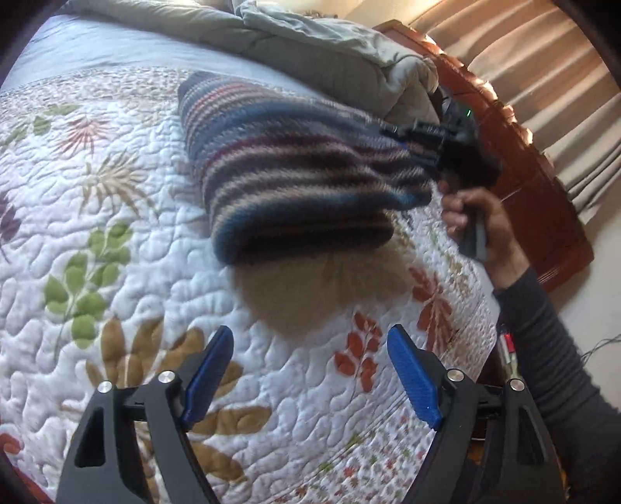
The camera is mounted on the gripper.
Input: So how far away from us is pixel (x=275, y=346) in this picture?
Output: 0.173 m
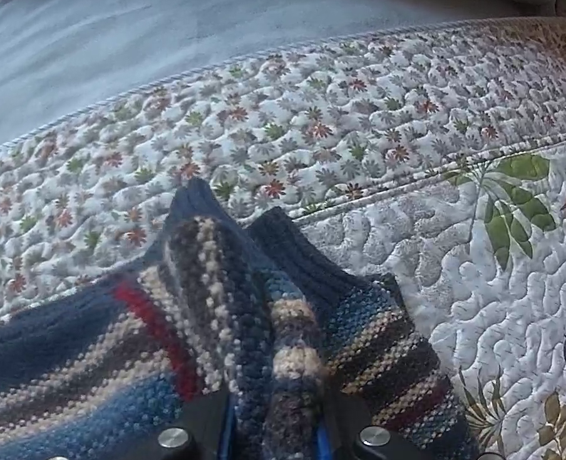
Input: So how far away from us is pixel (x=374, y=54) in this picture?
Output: 0.309 m
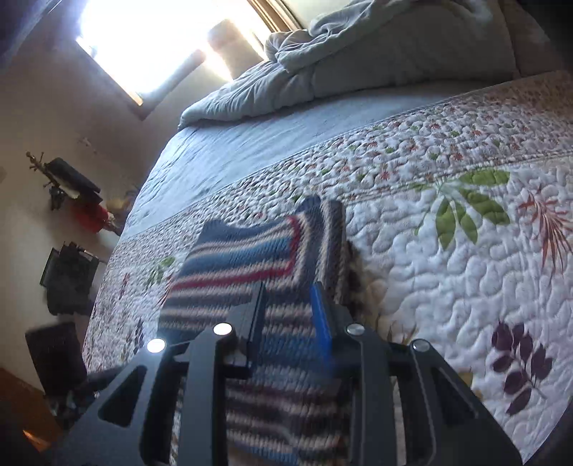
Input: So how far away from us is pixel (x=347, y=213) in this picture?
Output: 0.264 m
